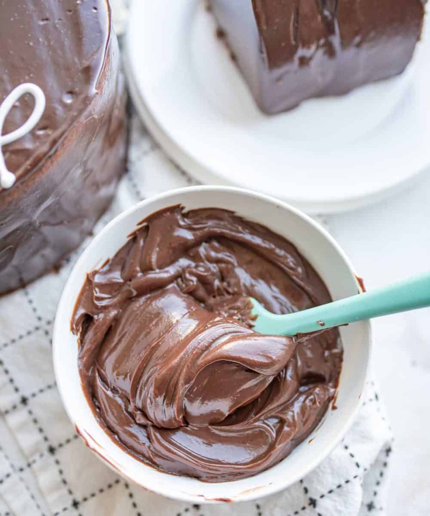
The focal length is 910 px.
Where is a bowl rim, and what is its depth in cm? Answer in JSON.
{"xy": [106, 456], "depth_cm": 39.0}
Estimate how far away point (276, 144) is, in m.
0.49
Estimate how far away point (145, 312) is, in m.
0.41
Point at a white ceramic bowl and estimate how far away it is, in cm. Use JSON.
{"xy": [324, 266], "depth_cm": 41.4}
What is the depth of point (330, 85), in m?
0.49
